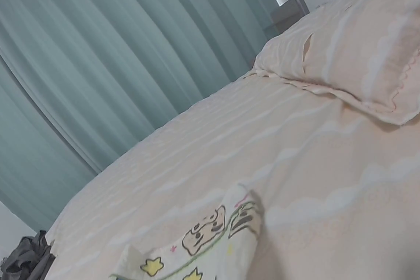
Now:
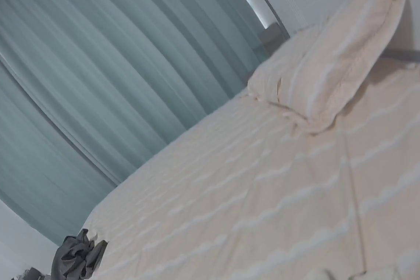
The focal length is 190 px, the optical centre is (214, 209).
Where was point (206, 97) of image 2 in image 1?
[207, 84]
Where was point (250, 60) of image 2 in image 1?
[259, 41]
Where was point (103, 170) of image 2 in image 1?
[85, 157]
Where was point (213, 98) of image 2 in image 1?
[214, 85]
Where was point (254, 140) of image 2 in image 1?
[263, 127]
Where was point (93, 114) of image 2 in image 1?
[77, 93]
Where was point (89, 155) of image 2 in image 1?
[71, 139]
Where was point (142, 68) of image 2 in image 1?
[134, 43]
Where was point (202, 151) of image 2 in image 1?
[184, 141]
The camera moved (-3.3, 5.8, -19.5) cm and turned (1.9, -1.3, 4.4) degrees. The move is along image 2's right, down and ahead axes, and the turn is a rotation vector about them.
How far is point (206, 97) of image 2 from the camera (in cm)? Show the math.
Match in image 1: (207, 84)
Lens distortion: too large to triangulate
Depth ≈ 130.8 cm
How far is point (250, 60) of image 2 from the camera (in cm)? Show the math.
Match in image 1: (259, 41)
Lens distortion: too large to triangulate
Depth ≈ 118.4 cm
